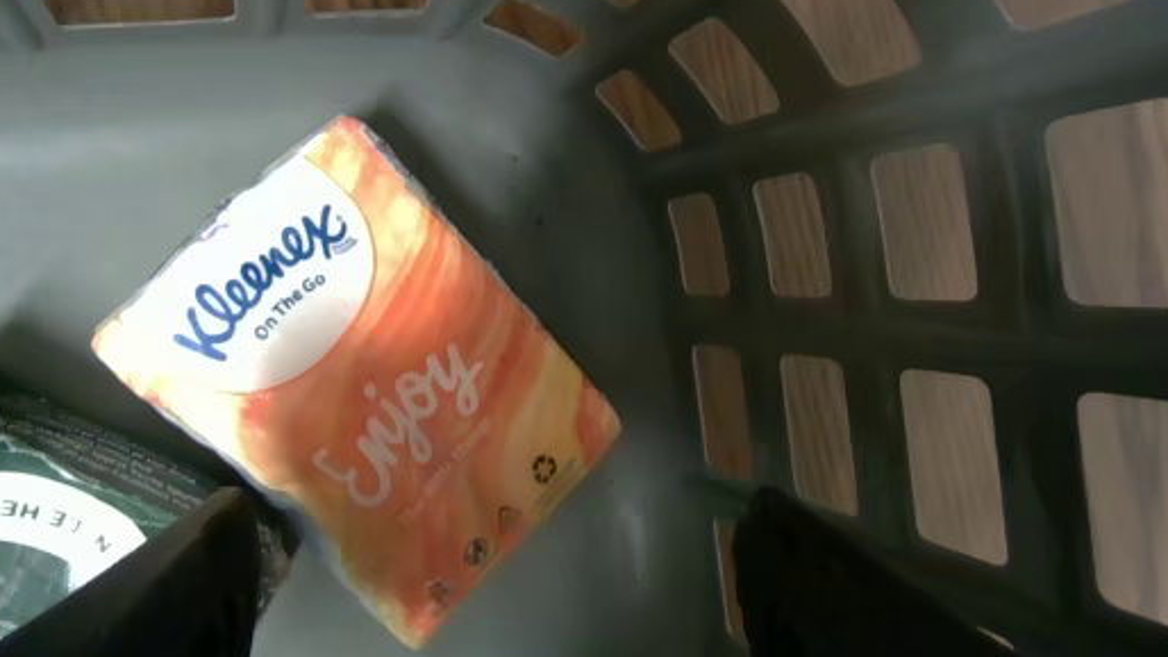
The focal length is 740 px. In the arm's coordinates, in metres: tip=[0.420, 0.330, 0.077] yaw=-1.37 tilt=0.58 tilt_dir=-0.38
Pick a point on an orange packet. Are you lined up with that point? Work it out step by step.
Orange packet: at (328, 337)
Spot straight below the gripper: (433, 484)
Gap right in the image ≈ -0.017 m
Gap up in the image ≈ 0.024 m
Image right, in the arm's axes = (cos(yaw), sin(yaw)) = (cos(-1.37), sin(-1.37)) = (0.199, -0.980)
Image up, in the arm's axes = (-sin(yaw), cos(yaw)) = (0.980, 0.199)
Move = gap right * image right + gap up * image up = -0.017 * (0.199, -0.980) + 0.024 * (0.980, 0.199) = (0.020, 0.021) m
New position = tip + move = (0.420, 0.330) + (0.020, 0.021) = (0.440, 0.351) m
Length of the move = sqrt(0.020^2 + 0.021^2) = 0.029 m
Lined up (within 0.02 m)? 0.029 >= 0.02, so no
